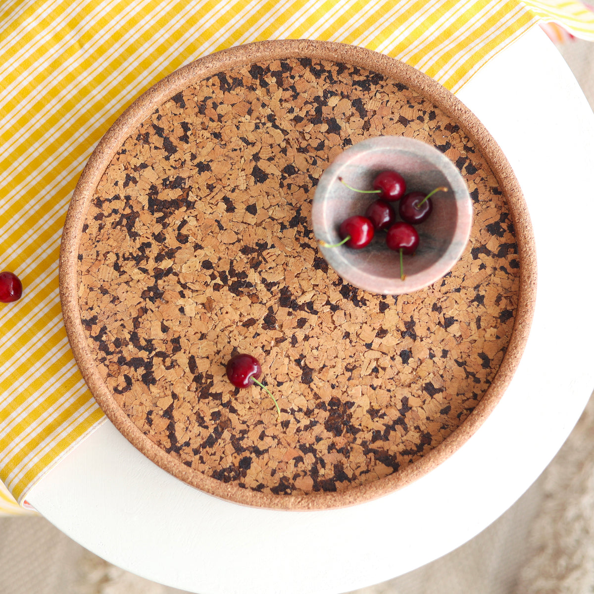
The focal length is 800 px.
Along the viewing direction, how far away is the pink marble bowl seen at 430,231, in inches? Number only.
21.4
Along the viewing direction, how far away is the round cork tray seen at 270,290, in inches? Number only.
22.4
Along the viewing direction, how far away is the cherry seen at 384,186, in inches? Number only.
21.0
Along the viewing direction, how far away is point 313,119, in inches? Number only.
22.4
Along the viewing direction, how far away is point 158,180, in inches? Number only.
22.3
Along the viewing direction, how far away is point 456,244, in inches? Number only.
20.1
